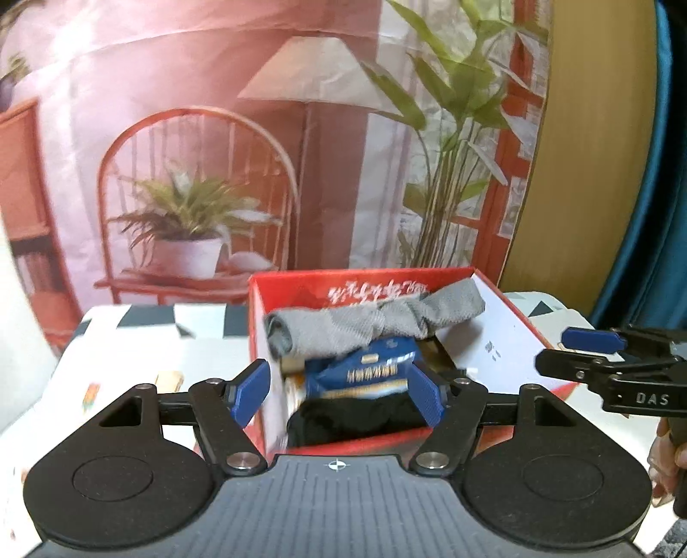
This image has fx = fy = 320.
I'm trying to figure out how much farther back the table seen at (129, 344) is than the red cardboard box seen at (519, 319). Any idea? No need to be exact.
roughly 7 centimeters
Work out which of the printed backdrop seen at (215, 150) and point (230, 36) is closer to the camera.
point (230, 36)
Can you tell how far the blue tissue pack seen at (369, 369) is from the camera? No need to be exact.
roughly 33 centimeters
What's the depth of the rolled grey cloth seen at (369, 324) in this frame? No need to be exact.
roughly 36 centimeters
